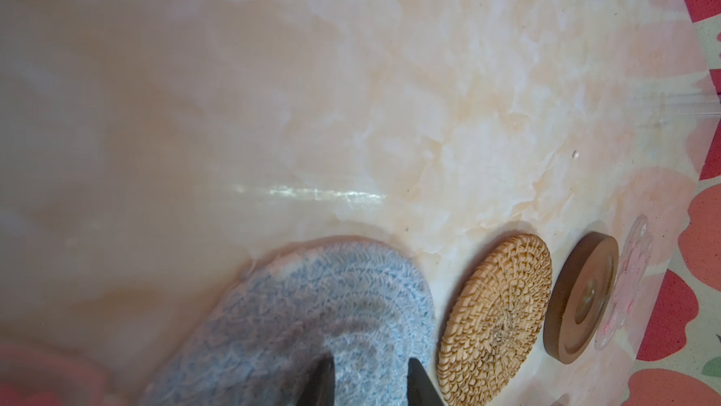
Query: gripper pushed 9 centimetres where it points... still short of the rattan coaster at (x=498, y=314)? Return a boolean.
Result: False
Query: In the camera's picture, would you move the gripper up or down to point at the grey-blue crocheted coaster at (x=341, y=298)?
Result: Up.
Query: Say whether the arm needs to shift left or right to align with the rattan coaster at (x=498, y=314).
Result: Right.
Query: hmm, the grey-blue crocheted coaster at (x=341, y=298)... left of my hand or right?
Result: Left.
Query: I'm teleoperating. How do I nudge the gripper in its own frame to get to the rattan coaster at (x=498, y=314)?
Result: 7.6 centimetres right, then 3.4 centimetres down, then 5.7 centimetres forward.
